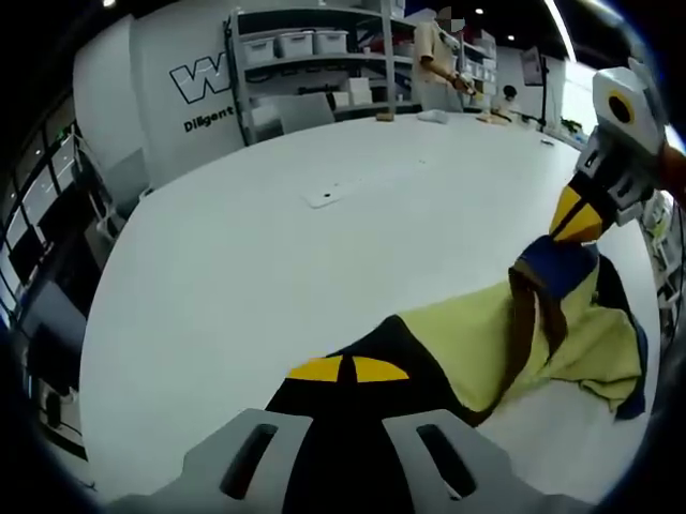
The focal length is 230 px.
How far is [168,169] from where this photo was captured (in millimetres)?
1617

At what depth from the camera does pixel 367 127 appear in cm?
70.2

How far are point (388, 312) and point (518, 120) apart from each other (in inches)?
83.29

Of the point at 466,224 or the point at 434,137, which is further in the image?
the point at 434,137

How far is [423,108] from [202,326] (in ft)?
4.659

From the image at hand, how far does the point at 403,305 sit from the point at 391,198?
17.8 cm

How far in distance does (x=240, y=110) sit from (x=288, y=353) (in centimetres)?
240.7

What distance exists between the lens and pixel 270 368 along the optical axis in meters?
0.149

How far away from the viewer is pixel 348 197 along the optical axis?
32.3 cm

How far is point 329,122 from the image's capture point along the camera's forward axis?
1.597 m

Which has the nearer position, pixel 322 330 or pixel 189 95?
pixel 322 330

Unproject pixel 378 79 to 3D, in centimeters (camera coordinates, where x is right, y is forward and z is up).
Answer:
(38.8, 222.6, 224.0)

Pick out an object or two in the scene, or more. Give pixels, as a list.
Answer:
- white wall (160, 96)

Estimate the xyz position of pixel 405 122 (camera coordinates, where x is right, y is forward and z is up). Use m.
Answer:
(0.228, 0.772, 0.532)

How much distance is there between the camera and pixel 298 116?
1460 mm

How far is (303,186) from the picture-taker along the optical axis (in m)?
0.366

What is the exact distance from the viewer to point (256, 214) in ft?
1.033

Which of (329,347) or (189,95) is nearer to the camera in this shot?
(329,347)
